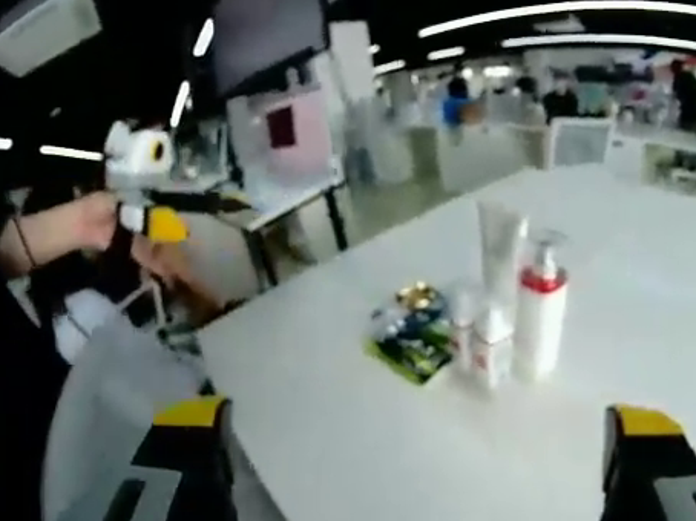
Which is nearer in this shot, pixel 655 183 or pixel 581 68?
pixel 655 183

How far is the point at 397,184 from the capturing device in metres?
3.946

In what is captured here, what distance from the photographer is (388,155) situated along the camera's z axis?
3.796m

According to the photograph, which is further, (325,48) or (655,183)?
(655,183)

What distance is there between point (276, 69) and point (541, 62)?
14.612ft

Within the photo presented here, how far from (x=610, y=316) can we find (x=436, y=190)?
3286mm

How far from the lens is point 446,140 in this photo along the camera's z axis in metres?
2.811

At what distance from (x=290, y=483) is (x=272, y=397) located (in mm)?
129

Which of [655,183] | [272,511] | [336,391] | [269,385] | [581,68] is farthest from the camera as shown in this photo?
[581,68]

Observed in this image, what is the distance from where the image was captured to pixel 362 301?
0.531 meters

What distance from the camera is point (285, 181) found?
0.885 m

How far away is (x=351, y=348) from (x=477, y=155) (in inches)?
105.93

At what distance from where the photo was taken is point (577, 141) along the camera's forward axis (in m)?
1.371

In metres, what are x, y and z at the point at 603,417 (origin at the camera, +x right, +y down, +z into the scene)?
(0.239, 0.160, 0.217)

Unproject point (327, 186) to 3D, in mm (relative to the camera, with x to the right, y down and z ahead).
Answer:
(-53, -176, 764)

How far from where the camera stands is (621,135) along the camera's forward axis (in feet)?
4.854

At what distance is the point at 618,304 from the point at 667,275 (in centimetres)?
14.7

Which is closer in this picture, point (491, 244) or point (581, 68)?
point (491, 244)

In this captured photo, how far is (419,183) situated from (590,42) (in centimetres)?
314.7

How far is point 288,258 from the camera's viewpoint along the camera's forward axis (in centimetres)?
224.3

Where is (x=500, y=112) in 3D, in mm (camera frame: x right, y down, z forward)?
(1755, -1807, 3308)

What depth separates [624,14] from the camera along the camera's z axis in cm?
215.0

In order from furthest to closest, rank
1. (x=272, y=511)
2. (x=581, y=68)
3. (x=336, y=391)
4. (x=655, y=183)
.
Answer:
(x=581, y=68)
(x=655, y=183)
(x=336, y=391)
(x=272, y=511)
